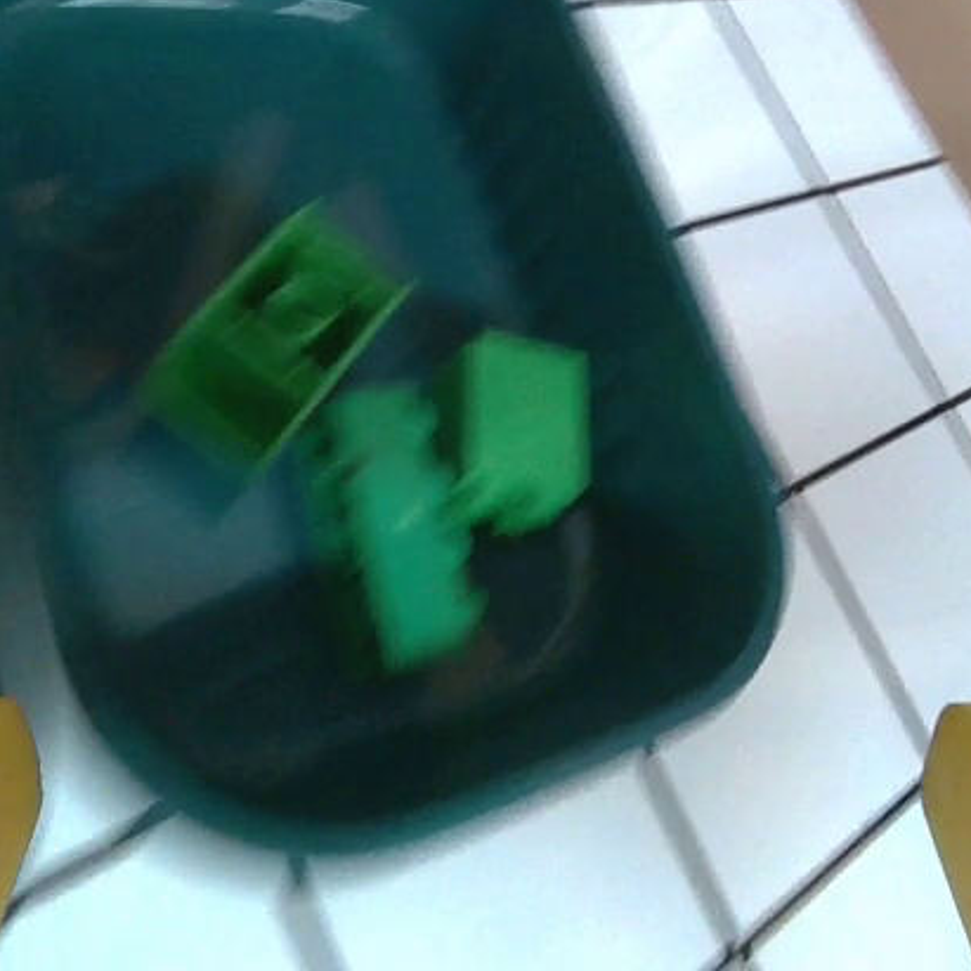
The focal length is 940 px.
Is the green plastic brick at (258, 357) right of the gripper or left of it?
left
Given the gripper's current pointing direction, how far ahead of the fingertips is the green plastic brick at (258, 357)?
11.8 cm
